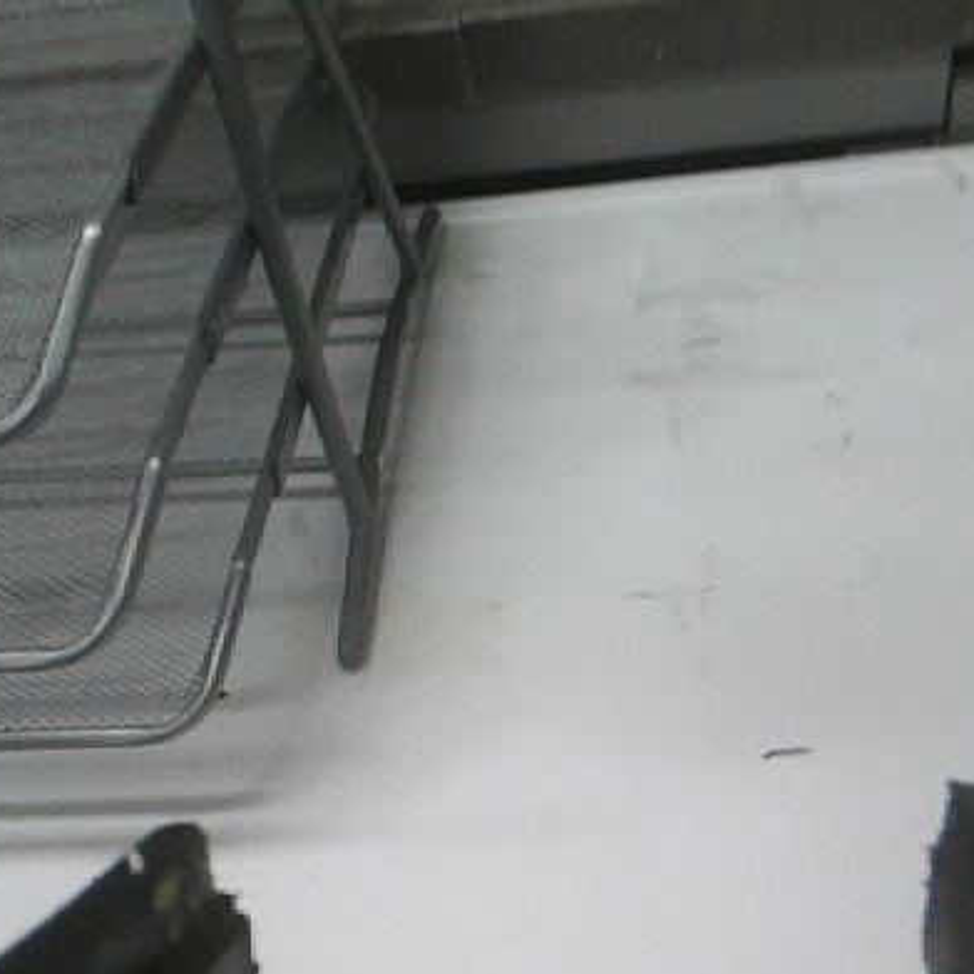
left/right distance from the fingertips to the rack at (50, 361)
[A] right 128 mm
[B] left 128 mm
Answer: [B] left 128 mm
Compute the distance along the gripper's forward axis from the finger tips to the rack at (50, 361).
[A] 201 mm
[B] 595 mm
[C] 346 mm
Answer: [A] 201 mm
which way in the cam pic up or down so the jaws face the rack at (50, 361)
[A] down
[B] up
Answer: [B] up
